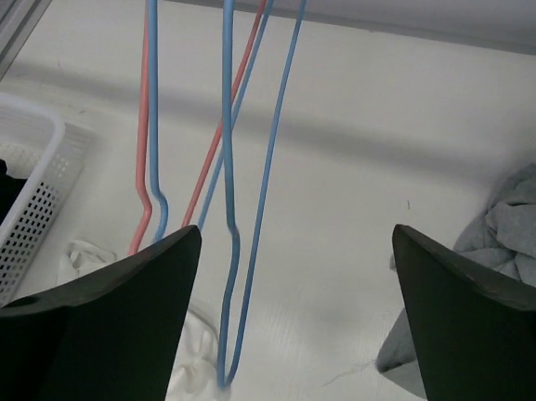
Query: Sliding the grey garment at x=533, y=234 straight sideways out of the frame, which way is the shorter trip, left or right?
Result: right
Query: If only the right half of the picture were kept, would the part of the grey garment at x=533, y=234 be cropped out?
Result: no
